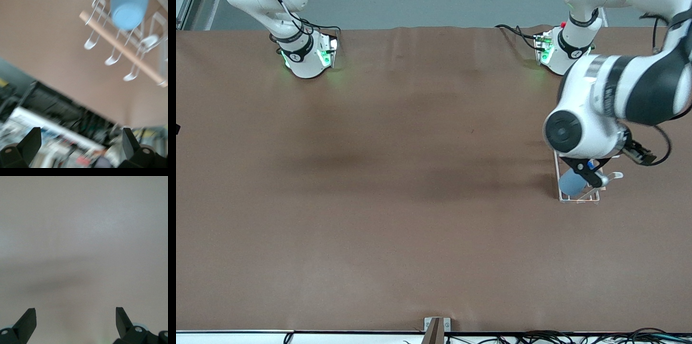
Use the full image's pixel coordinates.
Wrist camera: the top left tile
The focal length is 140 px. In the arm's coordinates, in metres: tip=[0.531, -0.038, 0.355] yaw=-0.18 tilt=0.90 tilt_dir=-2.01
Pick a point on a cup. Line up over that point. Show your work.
Cup: at (129, 12)
Where the gripper would land: (113, 41)
Gap right in the picture ≈ 0.018 m
Gap up in the picture ≈ 0.055 m
Picture right, in the arm's axes = (cos(yaw), sin(yaw)) = (cos(-0.18), sin(-0.18)) = (0.984, -0.179)
Picture up, in the arm's axes = (-sin(yaw), cos(yaw)) = (0.179, 0.984)
Move = gap right × picture right + gap up × picture up = 0.018 × (0.984, -0.179) + 0.055 × (0.179, 0.984) = (0.028, 0.051) m
Goal = tip + move = (0.531, -0.038) + (0.028, 0.051) = (0.559, 0.013) m
Length of the move = √(0.028² + 0.051²) = 0.058 m
Already lined up (within 0.02 m)? 0.058 ≥ 0.02, so no
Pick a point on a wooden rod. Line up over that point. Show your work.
Wooden rod: at (123, 49)
Where the gripper would land: (113, 41)
Gap right in the picture ≈ 0.022 m
Gap up in the picture ≈ -0.016 m
Picture right, in the arm's axes = (cos(yaw), sin(yaw)) = (cos(-0.18), sin(-0.18)) = (0.984, -0.179)
Picture up, in the arm's axes = (-sin(yaw), cos(yaw)) = (0.179, 0.984)
Move = gap right × picture right + gap up × picture up = 0.022 × (0.984, -0.179) + (-0.016) × (0.179, 0.984) = (0.019, -0.020) m
Goal = tip + move = (0.531, -0.038) + (0.019, -0.020) = (0.550, -0.058) m
Length of the move = √(0.019² + (-0.020)²) = 0.028 m
Already lined up (within 0.02 m)? 0.028 ≥ 0.02, so no
